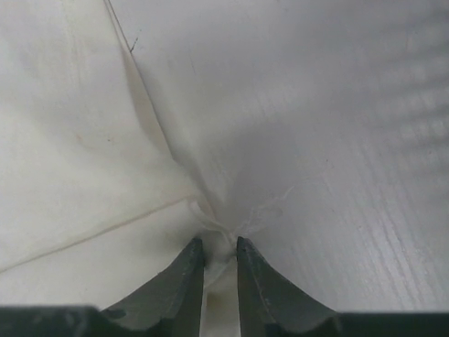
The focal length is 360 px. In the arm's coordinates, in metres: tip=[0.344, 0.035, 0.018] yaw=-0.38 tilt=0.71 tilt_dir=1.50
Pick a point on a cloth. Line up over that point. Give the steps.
Cloth: pixel (64, 203)
Where the gripper would land: (222, 243)
Gap right in the image: about -0.076 m
Gap up in the image: about 0.014 m
Image right, in the arm's axes = (cos(yaw), sin(yaw)) = (cos(-0.38), sin(-0.38)) = (0.929, -0.371)
Image up, in the arm's axes = (-sin(yaw), cos(yaw)) = (0.371, 0.929)
Move = gap right * image right + gap up * image up = -0.076 * (0.929, -0.371) + 0.014 * (0.371, 0.929) = (-0.065, 0.041) m
New position = tip + move = (0.344, 0.035) + (-0.065, 0.041) = (0.279, 0.076) m
Distance to move = sqrt((-0.065)^2 + 0.041^2) = 0.077 m
Lined up before the move (within 0.02 m)? 0.077 >= 0.02, so no
